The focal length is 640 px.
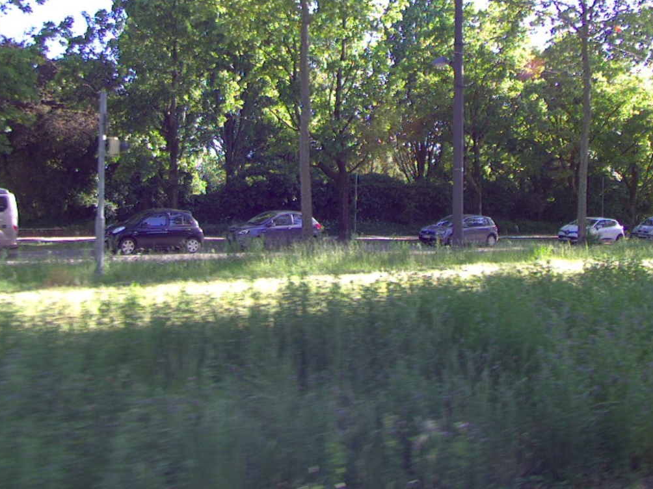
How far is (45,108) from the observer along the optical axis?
28386 millimetres

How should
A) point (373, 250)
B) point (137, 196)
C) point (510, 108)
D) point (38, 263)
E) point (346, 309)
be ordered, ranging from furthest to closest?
1. point (510, 108)
2. point (137, 196)
3. point (373, 250)
4. point (38, 263)
5. point (346, 309)

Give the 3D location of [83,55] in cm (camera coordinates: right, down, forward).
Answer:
(-997, -746, 2498)

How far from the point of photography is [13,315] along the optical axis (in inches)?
282

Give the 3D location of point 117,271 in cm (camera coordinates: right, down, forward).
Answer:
(-400, 49, 1194)

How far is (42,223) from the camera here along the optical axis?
29984 millimetres

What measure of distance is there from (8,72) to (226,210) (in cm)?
1706

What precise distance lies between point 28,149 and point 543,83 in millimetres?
29204

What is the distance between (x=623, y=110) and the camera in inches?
1441

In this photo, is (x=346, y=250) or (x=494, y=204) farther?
(x=494, y=204)

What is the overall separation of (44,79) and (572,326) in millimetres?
25252

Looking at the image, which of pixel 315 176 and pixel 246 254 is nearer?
pixel 246 254

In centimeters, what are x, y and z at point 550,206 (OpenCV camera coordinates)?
(1808, -307, 5452)

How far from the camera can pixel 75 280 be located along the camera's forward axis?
10801 mm

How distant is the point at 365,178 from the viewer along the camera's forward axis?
4060 cm

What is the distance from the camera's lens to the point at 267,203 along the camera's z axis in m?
37.4

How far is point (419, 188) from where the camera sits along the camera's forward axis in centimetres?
4349

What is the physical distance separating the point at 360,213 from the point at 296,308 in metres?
36.7

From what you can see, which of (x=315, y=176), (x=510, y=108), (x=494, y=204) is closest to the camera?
(x=510, y=108)

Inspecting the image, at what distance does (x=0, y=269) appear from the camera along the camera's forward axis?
10952mm

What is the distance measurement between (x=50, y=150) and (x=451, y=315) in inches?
1344

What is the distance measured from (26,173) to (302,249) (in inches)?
805

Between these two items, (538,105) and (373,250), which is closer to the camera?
(373,250)
